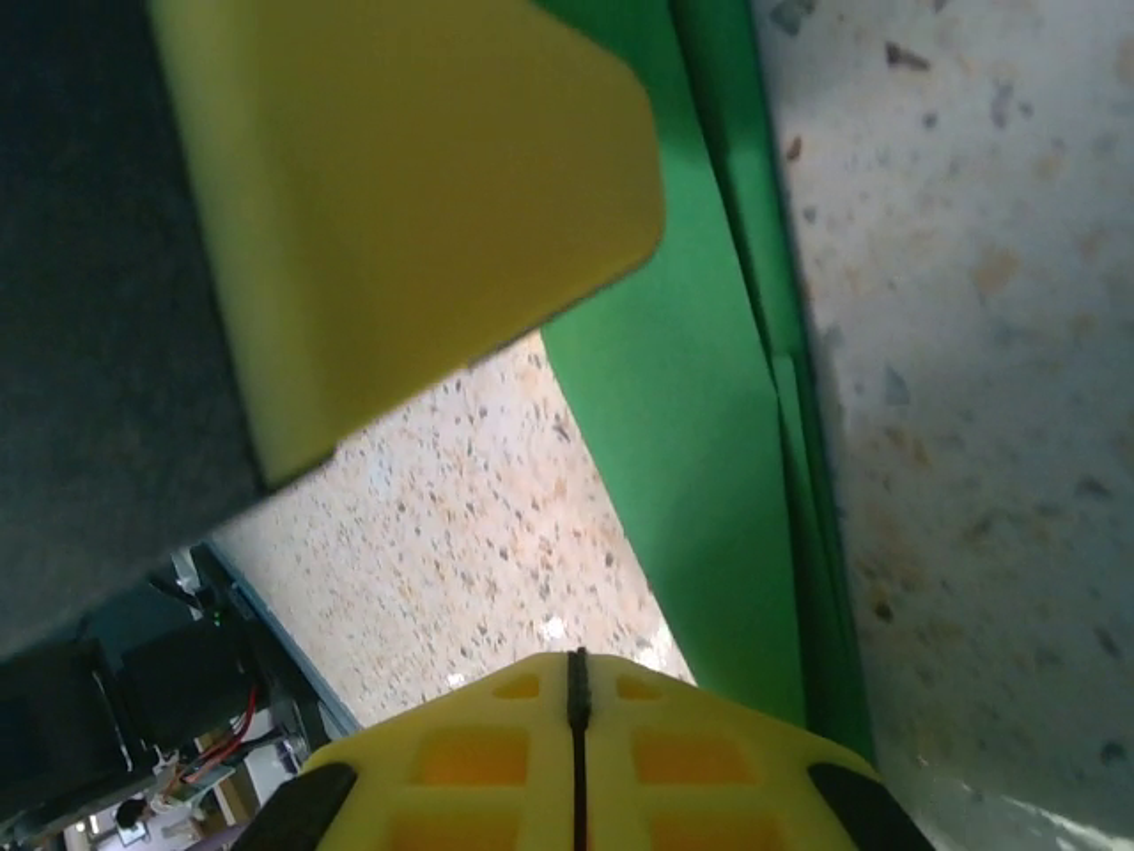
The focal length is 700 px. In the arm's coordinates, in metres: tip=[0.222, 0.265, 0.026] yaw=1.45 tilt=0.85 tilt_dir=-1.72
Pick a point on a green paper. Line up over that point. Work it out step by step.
Green paper: pixel (660, 364)
Going straight down, the gripper lands at: (670, 629)
Offset right in the picture ≈ -0.003 m
Offset up in the picture ≈ 0.041 m
Picture right, in the arm's axes = (cos(yaw), sin(yaw)) = (cos(1.45), sin(1.45)) = (0.121, 0.993)
Picture up, in the arm's axes = (-sin(yaw), cos(yaw)) = (-0.993, 0.121)
Move = offset right × picture right + offset up × picture up = -0.003 × (0.121, 0.993) + 0.041 × (-0.993, 0.121) = (-0.041, 0.002) m
Goal = tip + move = (0.222, 0.265) + (-0.041, 0.002) = (0.181, 0.267) m
Length of the move = √((-0.041)² + 0.002²) = 0.041 m
Lined up to begin with (within 0.02 m)? 0.041 ≥ 0.02, so no
